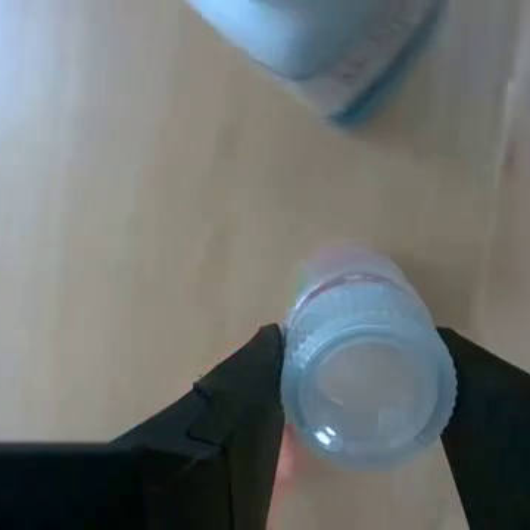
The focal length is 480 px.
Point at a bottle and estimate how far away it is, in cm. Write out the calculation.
Position in the image: (367, 377)
Opposite edges: (284, 357), (449, 357)
Span in pixels = 449 - 284 = 165 px
Physical span: about 2.9 cm
Depth = focal length * physical span / span in pixels = 480 * 2.9 / 165 = 8.4 cm
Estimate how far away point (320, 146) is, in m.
0.150
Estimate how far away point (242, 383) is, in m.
0.076
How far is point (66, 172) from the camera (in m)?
0.171
